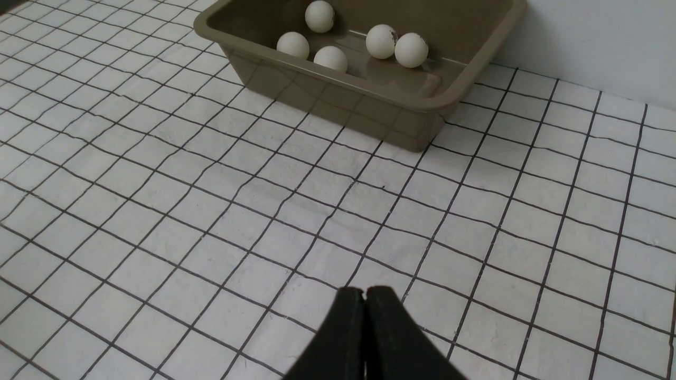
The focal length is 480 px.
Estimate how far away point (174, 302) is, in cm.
41.0
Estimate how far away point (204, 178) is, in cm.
50.2
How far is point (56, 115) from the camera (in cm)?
58.9
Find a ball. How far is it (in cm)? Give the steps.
Pixel: (412, 49)
Opposite edges: (398, 38), (422, 62)
Size in the image = √((422 − 398)² + (62 − 38)²) = 34 px
True size ≈ 4.1 cm
Distance = focal length × true size / size in the image = 480 × 4.1 / 34 = 57.9 cm
